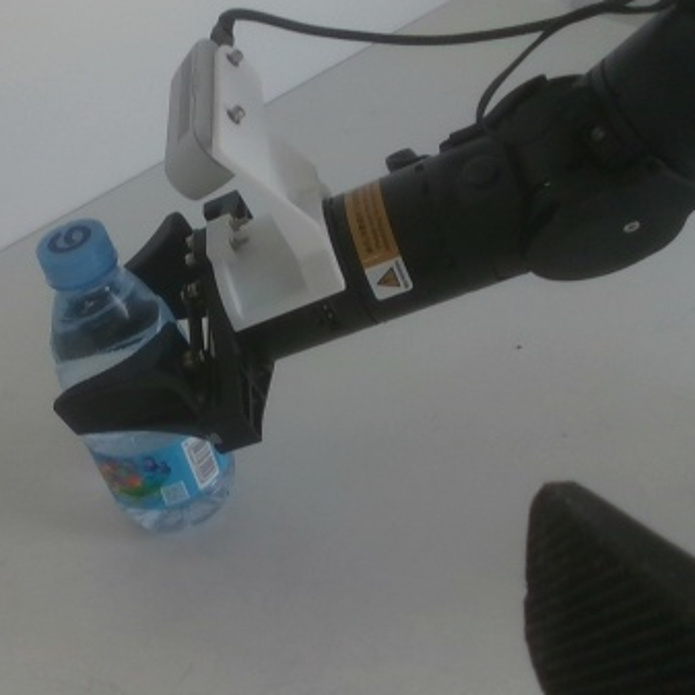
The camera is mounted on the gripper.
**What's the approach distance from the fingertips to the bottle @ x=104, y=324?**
Around 26.9 centimetres

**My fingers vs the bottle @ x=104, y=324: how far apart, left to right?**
Left by 5.4 centimetres

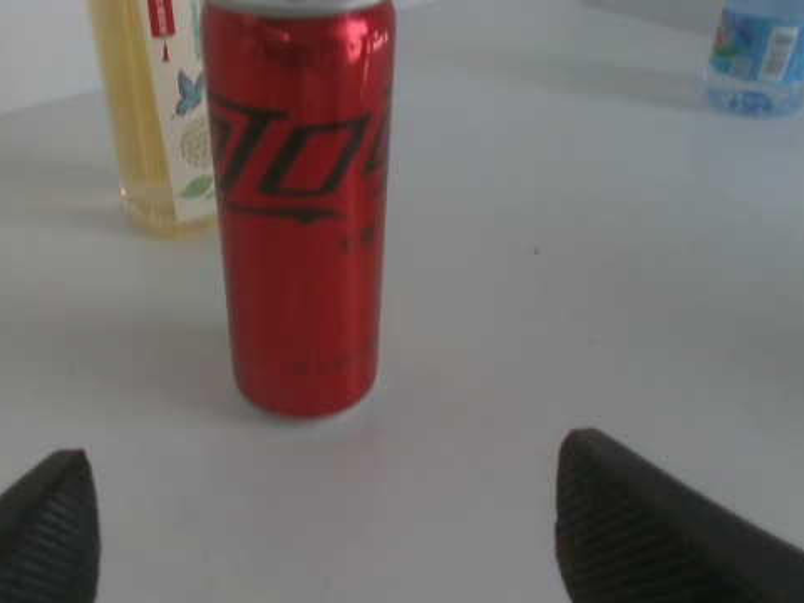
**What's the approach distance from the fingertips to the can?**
Around 11.4 centimetres

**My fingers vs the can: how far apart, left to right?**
Left by 0.5 centimetres

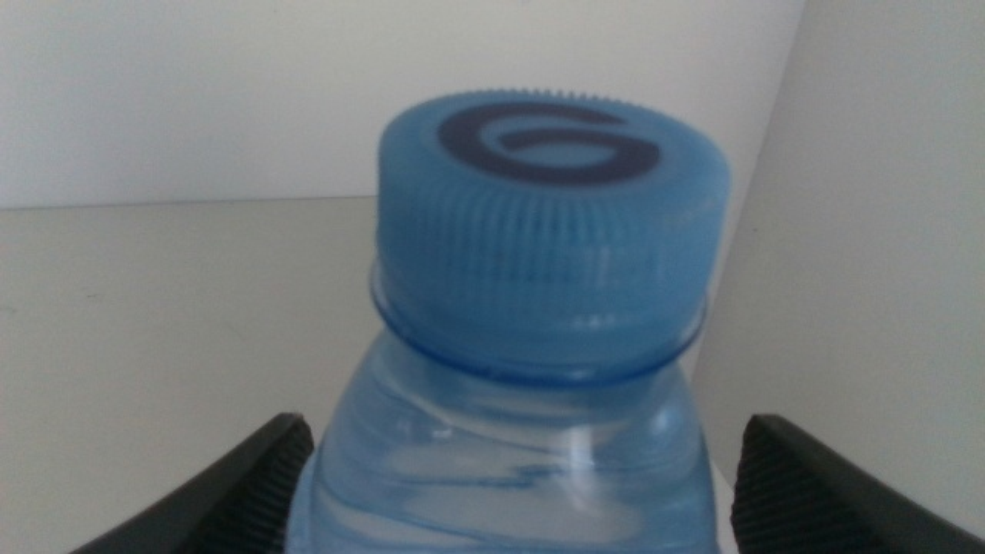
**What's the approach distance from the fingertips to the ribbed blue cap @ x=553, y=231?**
Around 28.1 centimetres

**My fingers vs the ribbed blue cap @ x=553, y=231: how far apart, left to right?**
Right by 2.7 centimetres

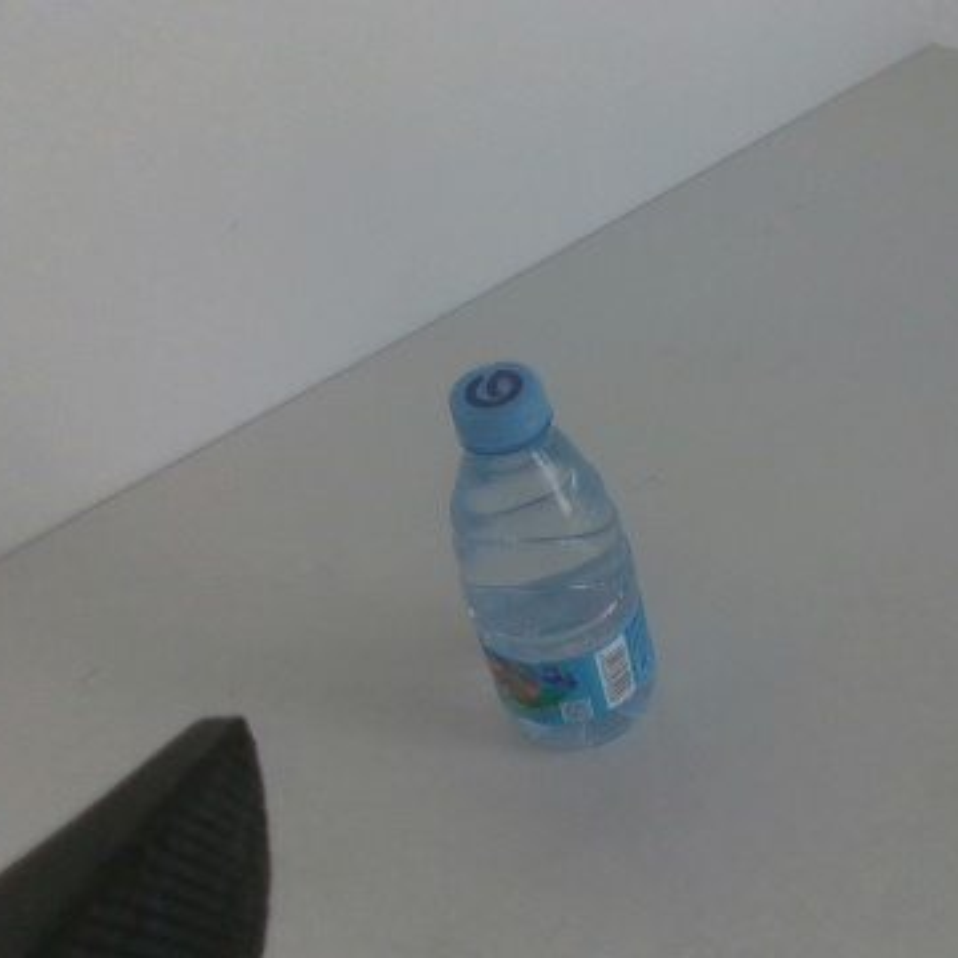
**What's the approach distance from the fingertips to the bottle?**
Around 27.4 centimetres

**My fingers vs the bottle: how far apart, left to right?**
Left by 2.2 centimetres

